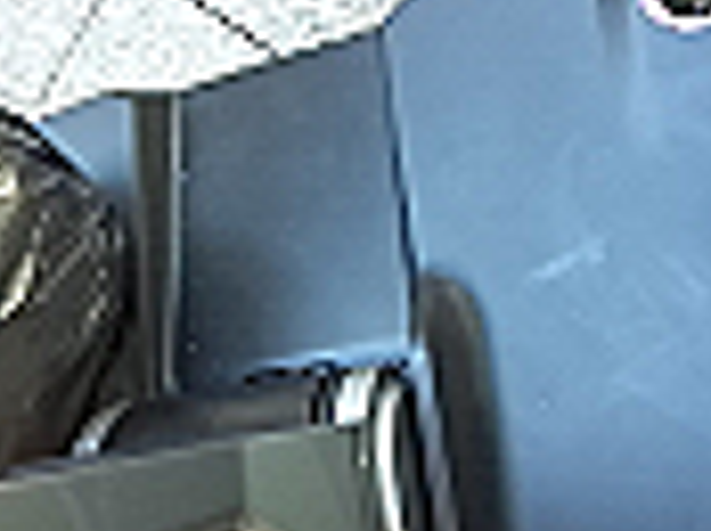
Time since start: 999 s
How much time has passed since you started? 999 s
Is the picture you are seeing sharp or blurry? Blurry
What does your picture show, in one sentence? It shows a blurry close view of a blue surface, with a speckled white shape, a shiny dark object and a grey-green object on the left side.
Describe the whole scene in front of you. The view is blurry and shows a large blue surface filling the middle and right. A speckled white shape with dark lines sits at the top left, with a shiny dark brown object below it at the left edge. Along the bottom left there is a grey-green object with dark and pale parts along its upper edge.
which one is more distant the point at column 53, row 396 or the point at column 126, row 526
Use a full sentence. Of the point at column 53, row 396 and the point at column 126, row 526, the camera is farther from the point at column 53, row 396.
